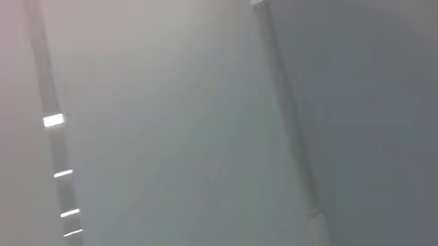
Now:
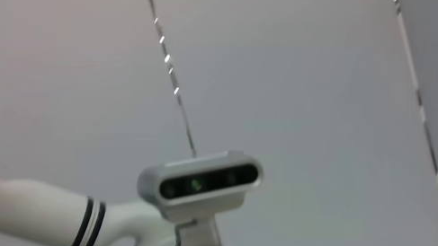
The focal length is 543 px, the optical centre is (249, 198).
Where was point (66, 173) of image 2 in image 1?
out of view
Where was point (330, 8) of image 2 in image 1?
[244, 232]
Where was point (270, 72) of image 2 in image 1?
out of view
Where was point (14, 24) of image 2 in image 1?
out of view
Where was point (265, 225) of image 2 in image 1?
out of view
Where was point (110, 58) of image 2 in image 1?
out of view
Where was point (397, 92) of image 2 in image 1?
out of view
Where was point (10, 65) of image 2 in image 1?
out of view
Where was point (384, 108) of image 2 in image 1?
out of view
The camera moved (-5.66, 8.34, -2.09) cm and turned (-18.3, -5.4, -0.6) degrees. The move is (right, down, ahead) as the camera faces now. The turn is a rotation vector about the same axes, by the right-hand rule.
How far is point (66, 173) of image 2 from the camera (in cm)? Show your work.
Match in image 1: out of view, so can't triangulate
Depth by eye: about 84.1 cm
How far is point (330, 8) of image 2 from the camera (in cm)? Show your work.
Match in image 1: (244, 232)
Lens distortion: small
Without the rotation = (244, 232) rotated by (18.3, 5.4, 0.6) degrees = (297, 55)
Disparity in y = 55 - 8 = 47 px
Pixels from centre = 55 - 198 = -143 px
Depth = (focal length * move down - pixels from centre * move ahead) / disparity = (543 * 8.34 - (-143) * (-2.09)) / 47 = (4528.62 - 298.87) / 47 = 4229.75 / 47 = 90.0 cm
